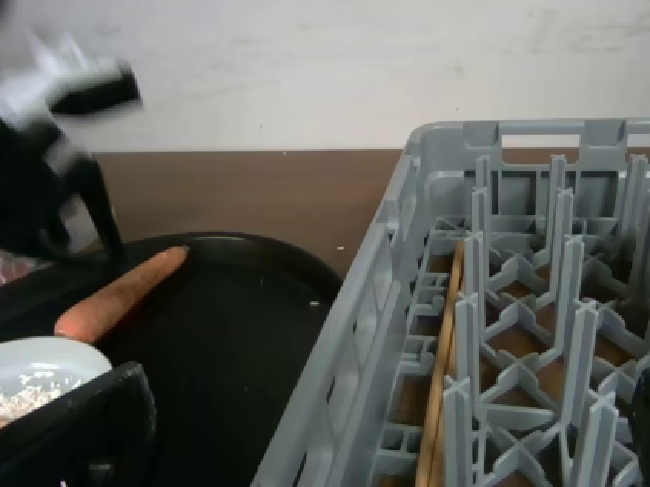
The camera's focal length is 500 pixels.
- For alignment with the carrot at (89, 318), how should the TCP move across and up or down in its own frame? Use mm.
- 215mm left / 150mm down
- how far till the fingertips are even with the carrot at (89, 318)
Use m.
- roughly 0.220m
